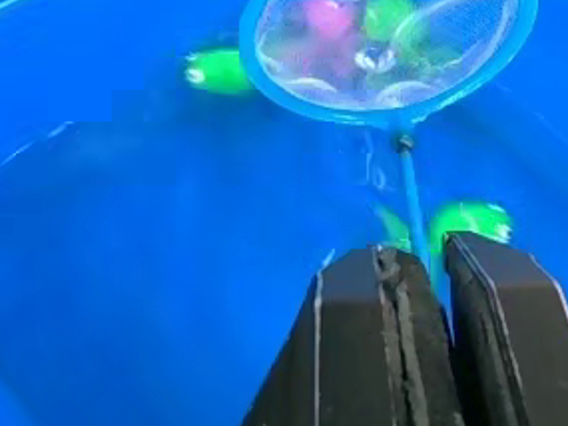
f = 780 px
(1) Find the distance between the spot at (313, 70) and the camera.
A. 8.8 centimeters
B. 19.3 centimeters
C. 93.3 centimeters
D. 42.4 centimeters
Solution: B. 19.3 centimeters
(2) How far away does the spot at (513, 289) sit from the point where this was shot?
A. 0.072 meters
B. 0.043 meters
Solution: A. 0.072 meters
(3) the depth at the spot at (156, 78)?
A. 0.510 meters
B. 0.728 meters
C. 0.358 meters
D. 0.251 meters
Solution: D. 0.251 meters
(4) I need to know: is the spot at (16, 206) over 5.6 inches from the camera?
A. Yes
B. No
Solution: A. Yes
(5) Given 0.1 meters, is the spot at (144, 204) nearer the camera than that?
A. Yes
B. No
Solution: B. No
